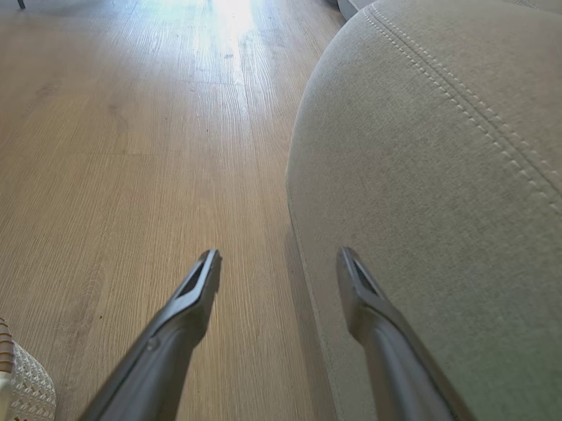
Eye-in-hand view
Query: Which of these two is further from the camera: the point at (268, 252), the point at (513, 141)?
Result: the point at (268, 252)
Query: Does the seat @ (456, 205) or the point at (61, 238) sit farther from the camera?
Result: the point at (61, 238)
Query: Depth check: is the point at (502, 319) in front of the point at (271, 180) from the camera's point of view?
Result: yes
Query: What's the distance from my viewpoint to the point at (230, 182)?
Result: 53.8 cm
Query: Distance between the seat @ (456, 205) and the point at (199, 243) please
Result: 37.6 cm
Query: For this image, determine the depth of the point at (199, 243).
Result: 44.5 cm
